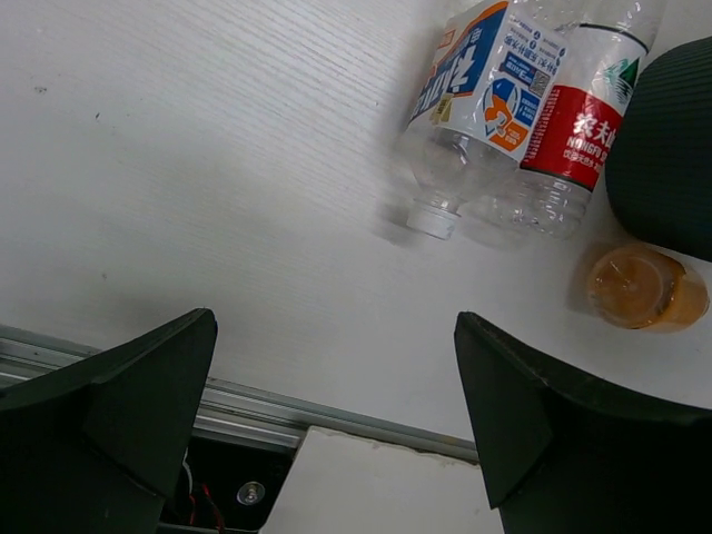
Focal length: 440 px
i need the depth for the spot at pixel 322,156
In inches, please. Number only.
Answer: 11.1
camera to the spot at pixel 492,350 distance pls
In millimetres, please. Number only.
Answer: 110
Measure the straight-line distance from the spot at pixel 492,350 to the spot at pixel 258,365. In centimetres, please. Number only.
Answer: 22.4
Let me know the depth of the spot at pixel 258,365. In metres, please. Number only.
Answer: 0.306
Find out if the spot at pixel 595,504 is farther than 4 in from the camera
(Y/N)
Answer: N
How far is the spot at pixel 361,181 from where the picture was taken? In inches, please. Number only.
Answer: 11.5
